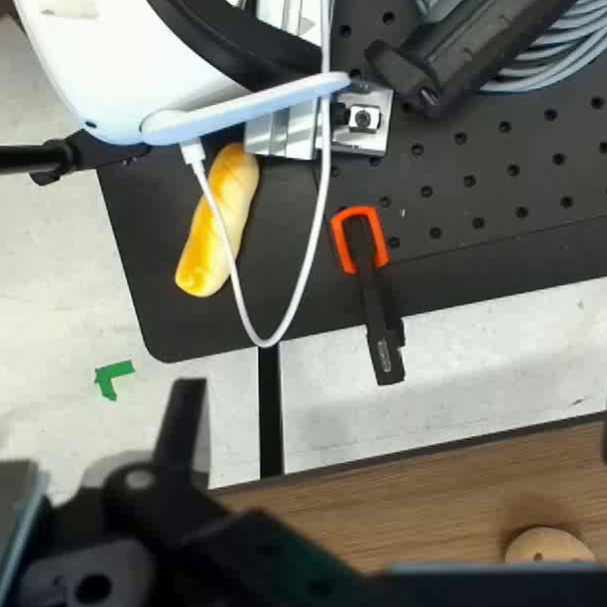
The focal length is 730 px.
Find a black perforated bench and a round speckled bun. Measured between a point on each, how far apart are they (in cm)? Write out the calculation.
Black perforated bench: pixel (549, 171), depth ~ 44.0 cm
Round speckled bun: pixel (549, 545), depth ~ 48.3 cm
Gap across the image ~ 23.7 cm
Depth gap = 48.3 - 44.0 = 4.3 cm
Straight-line distance = sqrt(gap across the image**2 + depth gap**2) = sqrt(23.7**2 + 4.3**2) = 24.1 cm
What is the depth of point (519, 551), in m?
0.491
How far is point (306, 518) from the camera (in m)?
0.534
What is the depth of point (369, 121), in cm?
43.5
